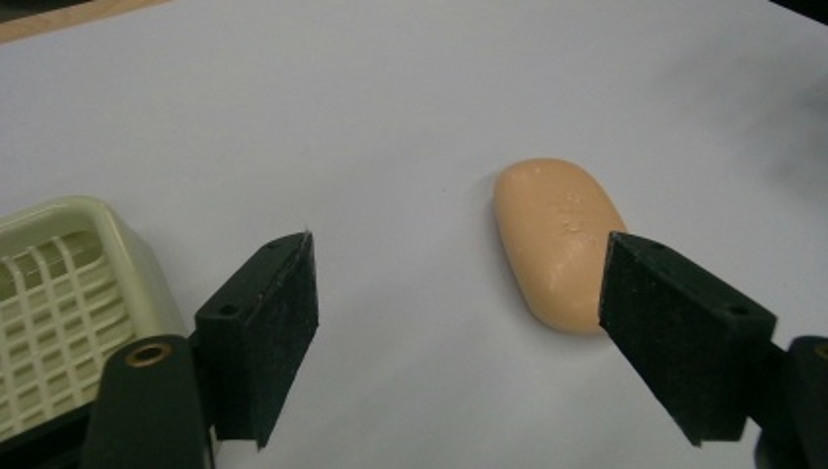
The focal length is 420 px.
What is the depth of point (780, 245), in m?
0.213
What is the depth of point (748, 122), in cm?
26.9
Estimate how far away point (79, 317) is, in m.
0.160
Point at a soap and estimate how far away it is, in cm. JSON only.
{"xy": [555, 213], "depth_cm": 18.7}
